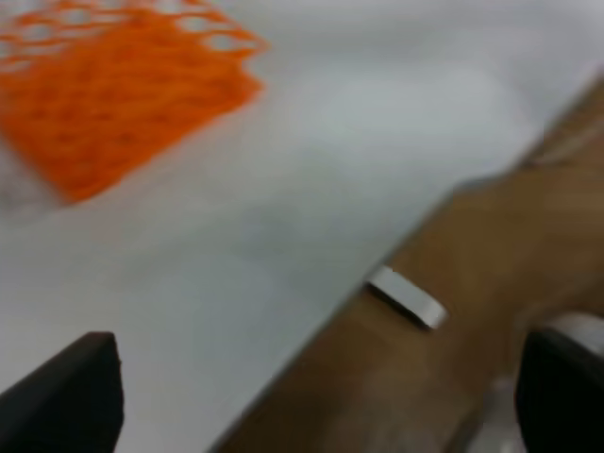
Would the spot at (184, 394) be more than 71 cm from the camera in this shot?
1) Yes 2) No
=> 2) No
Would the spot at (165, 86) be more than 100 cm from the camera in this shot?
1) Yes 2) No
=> 2) No
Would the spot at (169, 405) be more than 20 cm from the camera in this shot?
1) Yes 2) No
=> 1) Yes
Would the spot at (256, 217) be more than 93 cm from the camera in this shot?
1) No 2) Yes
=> 1) No
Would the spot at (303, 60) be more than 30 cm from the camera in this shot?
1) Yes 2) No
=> 1) Yes
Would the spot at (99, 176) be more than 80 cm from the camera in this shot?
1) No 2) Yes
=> 1) No
